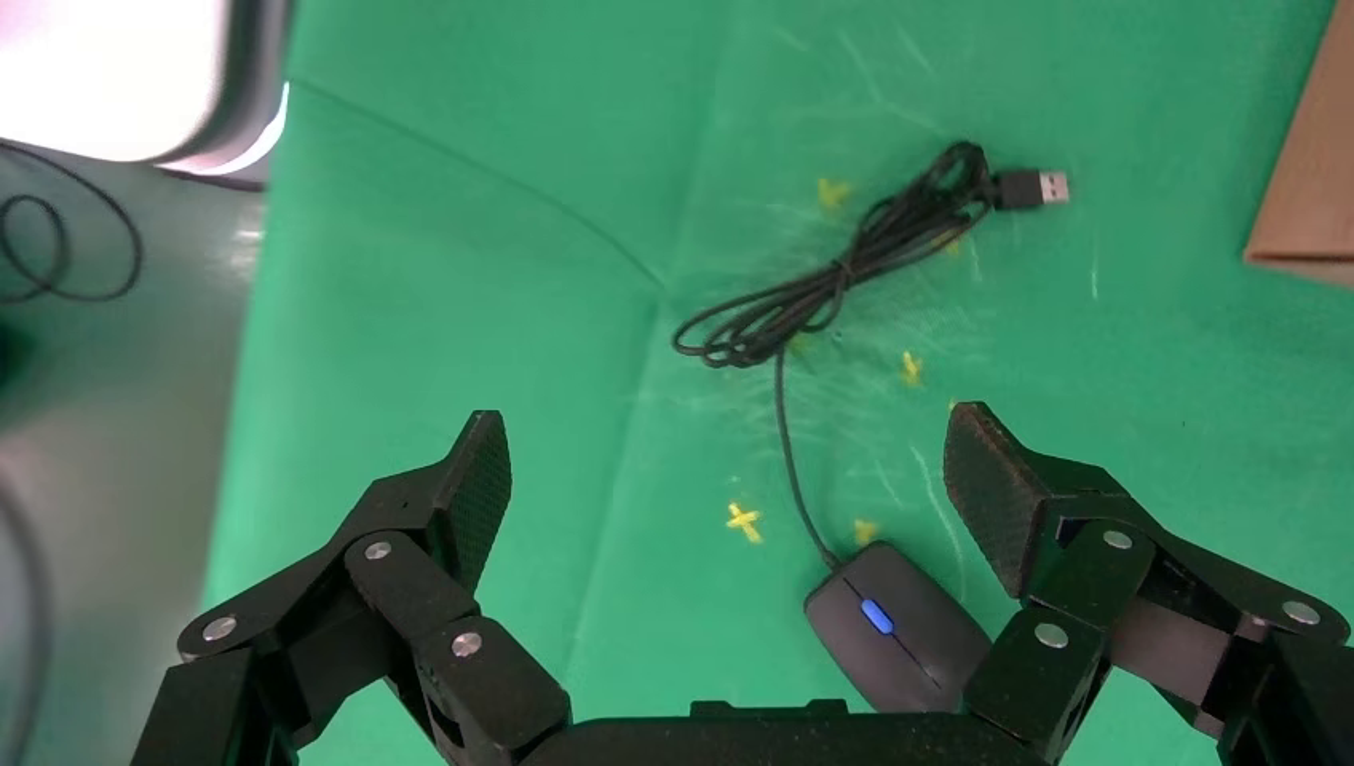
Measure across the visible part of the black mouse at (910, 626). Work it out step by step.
Physical size ≈ 5.8 cm
Opposite edges: (852, 680), (946, 593)
Size in the image = √((946 - 852)² + (680 - 593)²) = 128 px
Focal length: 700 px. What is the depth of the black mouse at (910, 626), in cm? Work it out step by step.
Depth = focal length × physical size / size in the image = 700 × 5.8 / 128 = 31.7 cm
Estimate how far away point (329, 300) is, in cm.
27.2
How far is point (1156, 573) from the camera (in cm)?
10.1
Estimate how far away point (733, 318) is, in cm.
28.8
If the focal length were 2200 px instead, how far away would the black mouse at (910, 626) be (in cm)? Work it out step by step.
Depth = focal length × physical size / size in the image = 2200 × 5.8 / 128 = 99.7 cm
